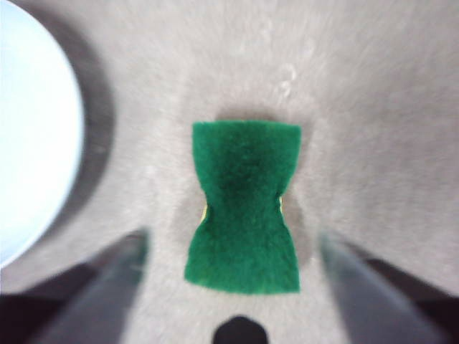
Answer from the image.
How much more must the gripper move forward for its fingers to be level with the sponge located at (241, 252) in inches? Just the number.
1.5
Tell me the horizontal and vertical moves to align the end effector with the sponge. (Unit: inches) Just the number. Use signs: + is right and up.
(+0.1, -1.5)
